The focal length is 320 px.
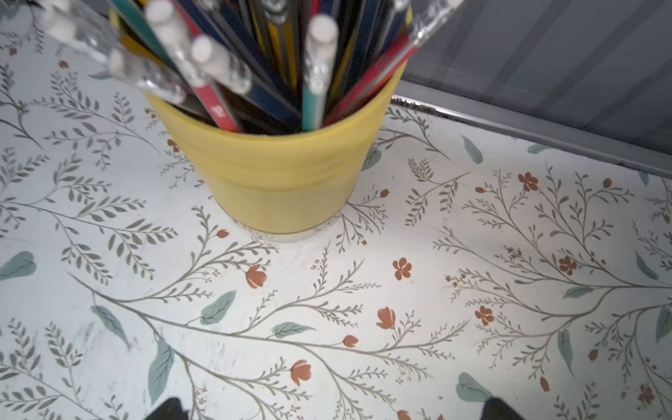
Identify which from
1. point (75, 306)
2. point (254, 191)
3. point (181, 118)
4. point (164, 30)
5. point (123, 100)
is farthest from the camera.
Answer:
point (123, 100)

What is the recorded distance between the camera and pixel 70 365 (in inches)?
8.40

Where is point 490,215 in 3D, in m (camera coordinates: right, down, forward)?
(0.135, 0.005, 0.286)

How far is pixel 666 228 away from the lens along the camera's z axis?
11.85 inches

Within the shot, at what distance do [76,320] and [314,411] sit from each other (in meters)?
0.180

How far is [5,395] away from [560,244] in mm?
431

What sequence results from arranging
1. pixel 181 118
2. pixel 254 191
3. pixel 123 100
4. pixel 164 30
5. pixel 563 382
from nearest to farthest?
1. pixel 164 30
2. pixel 181 118
3. pixel 254 191
4. pixel 563 382
5. pixel 123 100

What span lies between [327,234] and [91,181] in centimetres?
19.3

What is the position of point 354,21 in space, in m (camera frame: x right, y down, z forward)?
(0.007, -0.068, 0.130)

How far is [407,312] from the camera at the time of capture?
0.823 feet

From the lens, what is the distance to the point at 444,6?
9.7 centimetres

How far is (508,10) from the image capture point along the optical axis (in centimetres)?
25.3

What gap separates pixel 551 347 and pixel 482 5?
0.255m

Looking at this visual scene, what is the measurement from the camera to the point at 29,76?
28.1cm

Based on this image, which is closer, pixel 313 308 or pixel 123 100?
pixel 313 308

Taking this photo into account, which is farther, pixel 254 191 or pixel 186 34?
pixel 254 191

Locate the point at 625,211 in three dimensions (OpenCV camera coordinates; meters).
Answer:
(0.266, 0.002, 0.302)

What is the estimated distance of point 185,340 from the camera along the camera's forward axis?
0.227 meters

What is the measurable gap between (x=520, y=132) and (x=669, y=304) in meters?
0.187

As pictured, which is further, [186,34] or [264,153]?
[264,153]

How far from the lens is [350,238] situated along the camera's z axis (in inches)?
10.46

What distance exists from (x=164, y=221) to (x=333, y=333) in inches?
6.12

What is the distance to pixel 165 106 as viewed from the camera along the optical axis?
0.109 m
